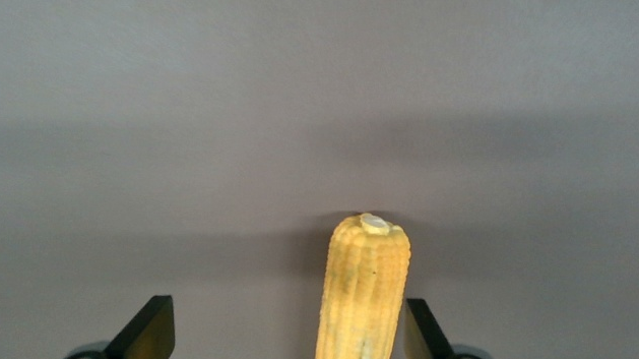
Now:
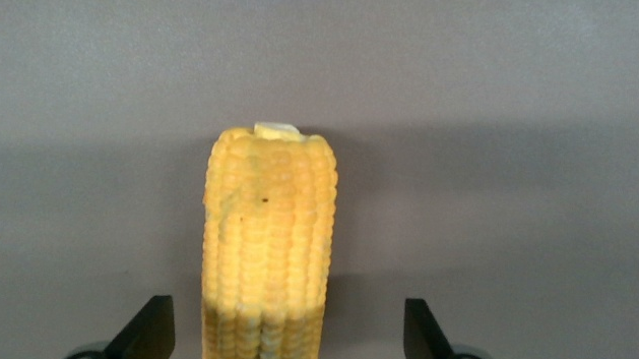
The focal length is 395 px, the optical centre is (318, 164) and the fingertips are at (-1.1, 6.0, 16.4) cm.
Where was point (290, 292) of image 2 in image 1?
[382, 322]
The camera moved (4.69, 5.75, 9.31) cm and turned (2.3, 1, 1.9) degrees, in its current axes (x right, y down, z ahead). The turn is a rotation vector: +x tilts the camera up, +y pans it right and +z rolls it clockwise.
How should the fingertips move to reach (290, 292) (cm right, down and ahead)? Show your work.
In image 1: (382, 322)
Lens distortion: small
Without the rotation = (382, 322) rotated by (-2.3, -1, -1.9) degrees = (382, 338)
Parallax in x = 382 - 290 = 92 px
Pixels from centre = 382 - 318 = 64 px
Depth = (focal length * move right - pixels from centre * move ahead) / parallax = (395 * 4.69 - 64 * 9.31) / 92 = (1852.55 - 595.84) / 92 = 1256.71 / 92 = 13.7 cm
Right of the camera = (x - centre x) * depth / focal length = (290 - 318) * 13.7 / 395 = -1.0 cm
Down from the camera = (y - centre y) * depth / focal length = (292 - 164) * 13.7 / 395 = 4.4 cm
Offset = (right, down, depth) - fingertips = (-1.0, 4.4, 13.7) - (-1.1, 6.0, 16.4) = (0.1, -1.6, -2.7) cm
Between the fingers? no
